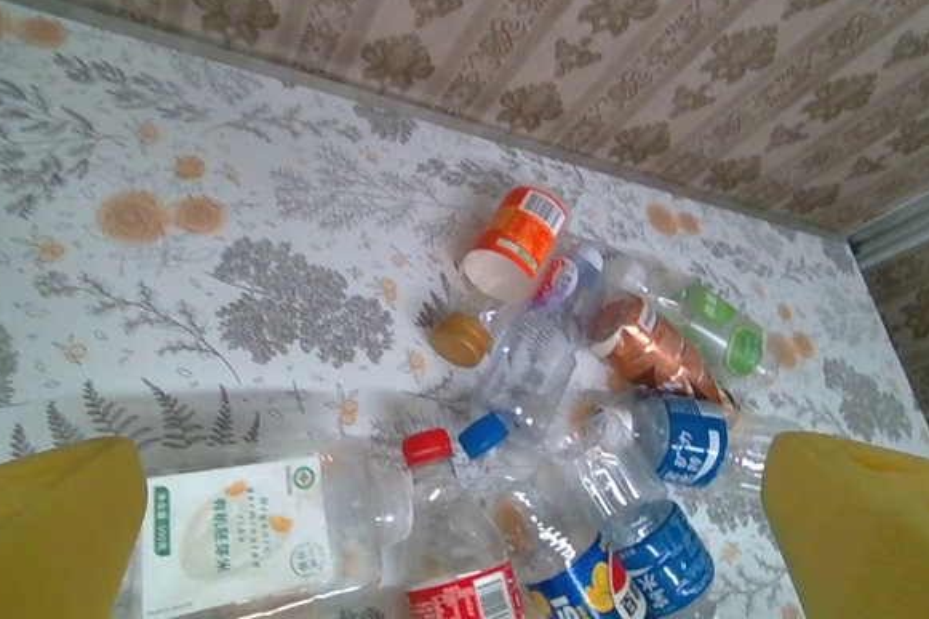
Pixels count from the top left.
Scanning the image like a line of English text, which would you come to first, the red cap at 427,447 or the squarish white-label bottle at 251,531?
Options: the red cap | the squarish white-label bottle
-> the squarish white-label bottle
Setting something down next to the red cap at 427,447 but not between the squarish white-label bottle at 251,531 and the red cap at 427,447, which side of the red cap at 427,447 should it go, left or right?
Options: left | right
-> right
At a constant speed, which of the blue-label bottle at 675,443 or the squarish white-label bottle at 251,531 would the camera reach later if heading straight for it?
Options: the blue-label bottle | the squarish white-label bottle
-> the blue-label bottle
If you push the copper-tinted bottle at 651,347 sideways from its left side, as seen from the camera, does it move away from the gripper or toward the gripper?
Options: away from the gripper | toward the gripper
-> away from the gripper
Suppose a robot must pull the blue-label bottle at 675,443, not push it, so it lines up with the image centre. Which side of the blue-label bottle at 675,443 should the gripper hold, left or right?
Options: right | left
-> left
